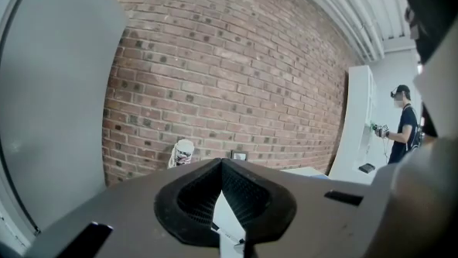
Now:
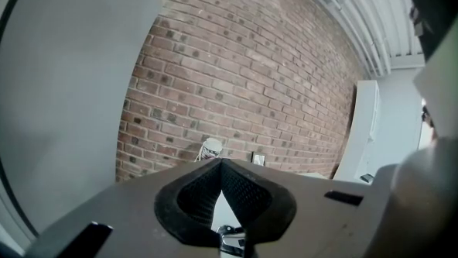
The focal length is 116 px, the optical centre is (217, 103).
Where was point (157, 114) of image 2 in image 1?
[134, 120]
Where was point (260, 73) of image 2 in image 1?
[231, 71]
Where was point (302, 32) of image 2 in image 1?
[279, 22]
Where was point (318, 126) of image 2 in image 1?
[305, 119]
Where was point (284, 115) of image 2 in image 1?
[263, 111]
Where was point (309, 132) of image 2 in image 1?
[295, 125]
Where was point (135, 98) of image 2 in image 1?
[113, 107]
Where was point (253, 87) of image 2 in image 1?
[224, 85]
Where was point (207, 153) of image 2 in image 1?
[179, 154]
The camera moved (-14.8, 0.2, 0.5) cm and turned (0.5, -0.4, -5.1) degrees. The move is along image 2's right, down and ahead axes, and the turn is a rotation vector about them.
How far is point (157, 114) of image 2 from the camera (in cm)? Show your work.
Same point in image 1: (134, 120)
Lens distortion: too large to triangulate
Estimated depth ≈ 54.0 cm
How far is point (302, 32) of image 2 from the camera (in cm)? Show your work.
Same point in image 1: (279, 22)
Lens distortion: too large to triangulate
Estimated depth ≈ 71.2 cm
